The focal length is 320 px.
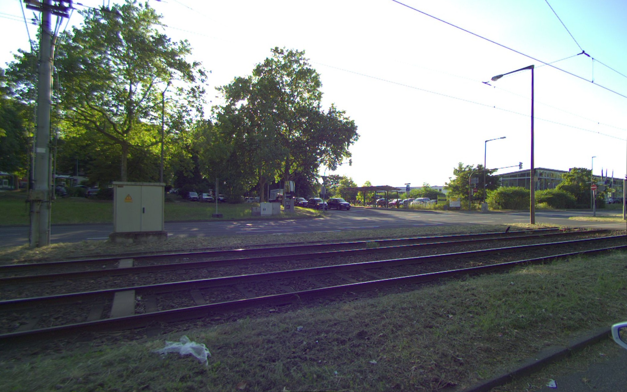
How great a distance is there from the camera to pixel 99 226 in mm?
18076

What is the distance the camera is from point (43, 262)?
23.6 ft

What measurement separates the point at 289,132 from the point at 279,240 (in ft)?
117

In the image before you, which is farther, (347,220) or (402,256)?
(347,220)

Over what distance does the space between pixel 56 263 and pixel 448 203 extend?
156 feet

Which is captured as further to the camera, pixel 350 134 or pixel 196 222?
pixel 350 134

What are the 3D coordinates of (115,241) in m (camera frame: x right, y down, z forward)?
(-5.79, 1.21, 9.26)

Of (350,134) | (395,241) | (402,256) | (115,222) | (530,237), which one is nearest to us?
(402,256)

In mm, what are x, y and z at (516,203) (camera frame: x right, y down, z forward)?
(33931, 804, 54405)

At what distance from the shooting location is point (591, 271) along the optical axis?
596cm

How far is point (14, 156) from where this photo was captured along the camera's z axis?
49214 millimetres

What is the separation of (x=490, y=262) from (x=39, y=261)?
402 inches

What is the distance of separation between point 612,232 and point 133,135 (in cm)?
3630

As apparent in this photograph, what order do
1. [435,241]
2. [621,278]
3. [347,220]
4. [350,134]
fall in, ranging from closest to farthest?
[621,278]
[435,241]
[347,220]
[350,134]

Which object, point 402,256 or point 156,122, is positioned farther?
point 156,122

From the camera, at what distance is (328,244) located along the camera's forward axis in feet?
35.7

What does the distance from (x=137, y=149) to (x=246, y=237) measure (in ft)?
86.8

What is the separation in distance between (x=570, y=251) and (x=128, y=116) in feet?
90.9

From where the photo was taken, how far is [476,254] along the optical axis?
30.4 ft

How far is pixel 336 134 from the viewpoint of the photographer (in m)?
40.4

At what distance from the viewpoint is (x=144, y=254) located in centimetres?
821

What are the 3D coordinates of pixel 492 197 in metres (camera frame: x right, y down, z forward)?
(30.17, -0.10, 54.89)

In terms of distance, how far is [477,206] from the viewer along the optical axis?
167 ft
